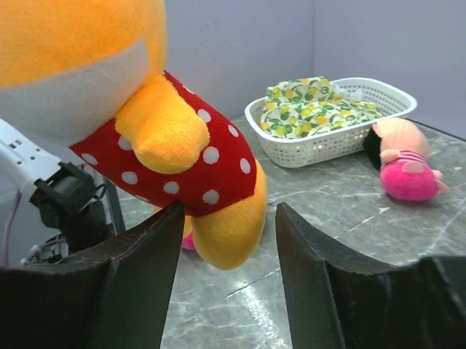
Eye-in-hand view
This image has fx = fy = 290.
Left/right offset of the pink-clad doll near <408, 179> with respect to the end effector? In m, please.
0.280 m to the right
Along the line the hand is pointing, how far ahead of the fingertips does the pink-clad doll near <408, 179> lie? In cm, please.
Approximately 20.8 cm
